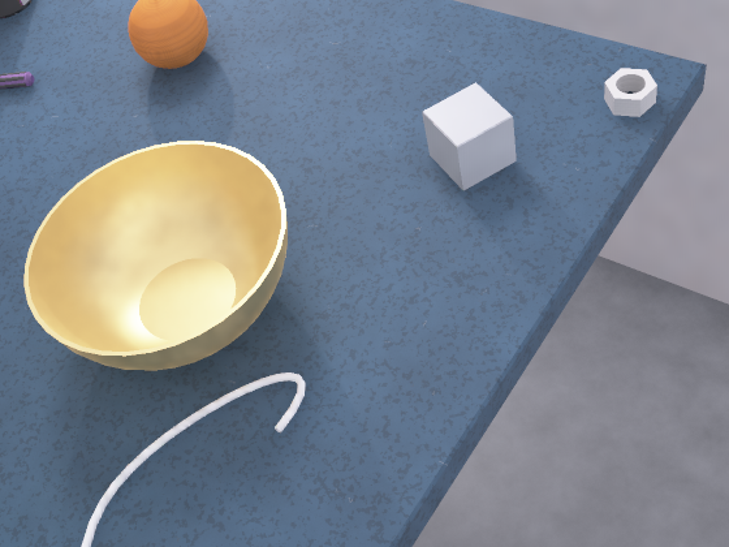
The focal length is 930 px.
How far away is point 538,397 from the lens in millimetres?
1353

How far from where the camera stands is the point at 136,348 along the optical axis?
0.63m

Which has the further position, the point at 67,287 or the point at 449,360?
the point at 67,287

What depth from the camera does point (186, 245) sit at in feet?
2.23

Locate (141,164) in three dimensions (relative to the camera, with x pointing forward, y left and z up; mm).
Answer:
(661, 160, 78)

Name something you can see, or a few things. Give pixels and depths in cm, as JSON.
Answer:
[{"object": "nut", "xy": [634, 84], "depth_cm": 69.3}, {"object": "bowl", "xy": [159, 255], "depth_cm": 67.8}]

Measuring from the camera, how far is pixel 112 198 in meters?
0.67

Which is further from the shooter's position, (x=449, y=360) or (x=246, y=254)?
(x=246, y=254)

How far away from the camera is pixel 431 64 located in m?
0.76

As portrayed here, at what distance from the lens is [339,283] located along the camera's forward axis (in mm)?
641

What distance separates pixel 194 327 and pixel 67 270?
9.8cm

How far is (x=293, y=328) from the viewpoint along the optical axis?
2.051ft

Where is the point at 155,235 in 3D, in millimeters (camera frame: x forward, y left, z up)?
(680, 154, 28)

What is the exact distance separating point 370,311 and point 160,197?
0.594 ft

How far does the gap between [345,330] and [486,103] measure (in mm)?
189

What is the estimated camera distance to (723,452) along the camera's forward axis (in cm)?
125.4

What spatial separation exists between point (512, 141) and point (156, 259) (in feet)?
0.89
